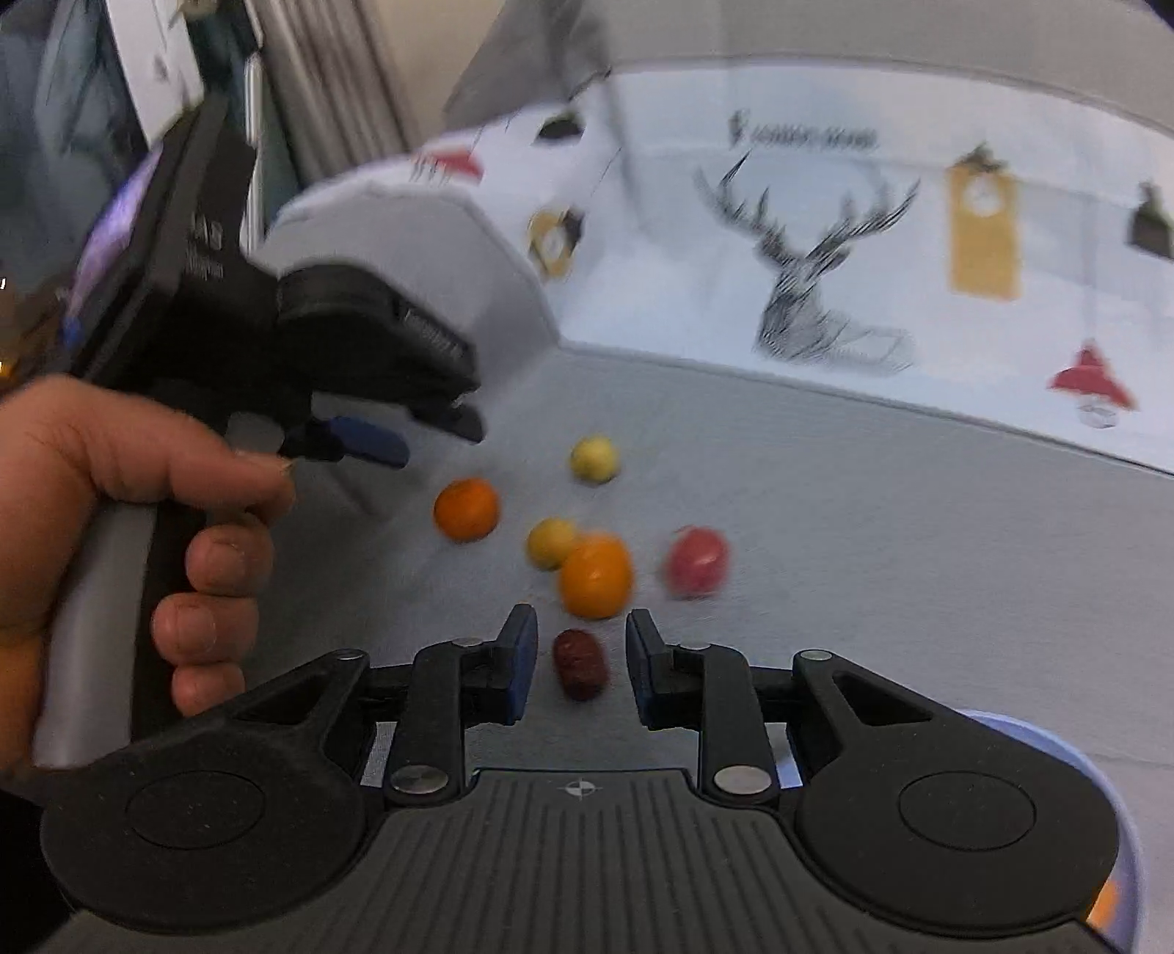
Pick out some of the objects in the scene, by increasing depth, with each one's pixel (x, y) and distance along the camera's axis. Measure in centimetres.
dark red fruit: [580, 664], 23.3 cm
red fruit: [696, 564], 24.8 cm
orange fruit: [596, 577], 25.3 cm
small yellow fruit: [549, 542], 28.1 cm
orange fruit: [467, 510], 30.6 cm
small yellow fruit: [595, 460], 31.4 cm

